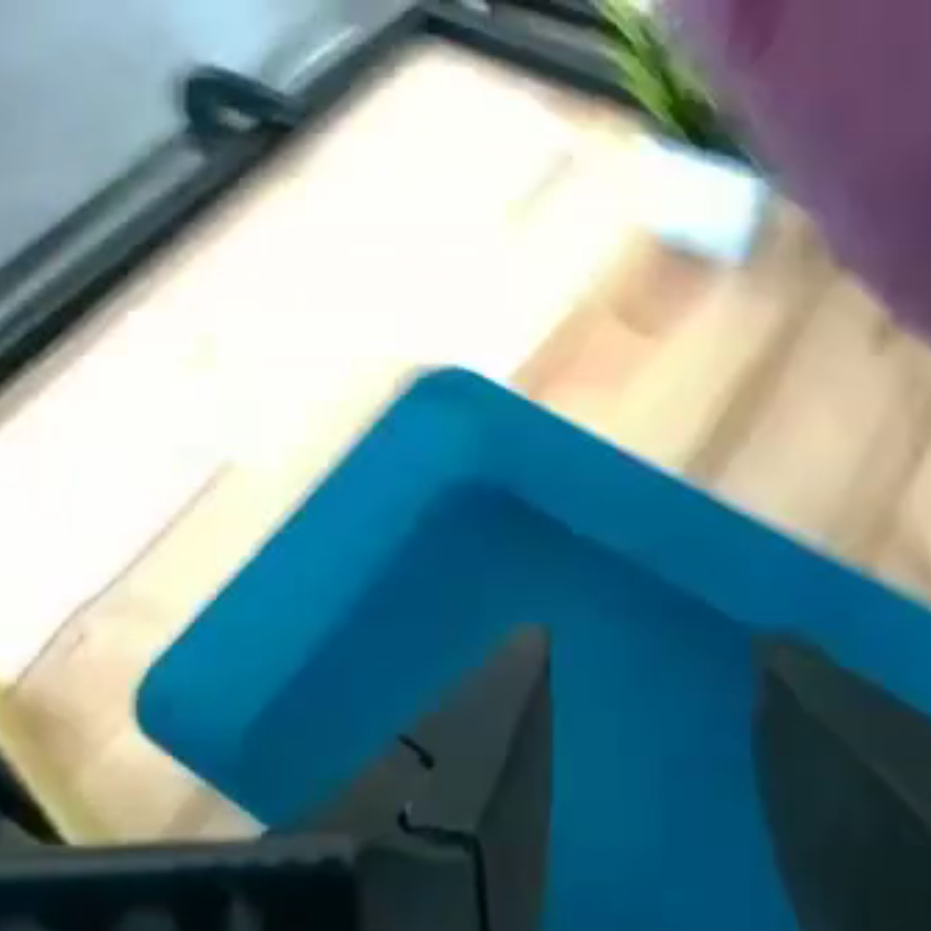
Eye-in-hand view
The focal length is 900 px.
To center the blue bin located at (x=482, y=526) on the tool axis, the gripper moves 56 millimeters to the left and 92 millimeters down.
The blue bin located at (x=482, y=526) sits 412 millimeters from the camera.
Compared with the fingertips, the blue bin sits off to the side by 56 millimeters to the left.
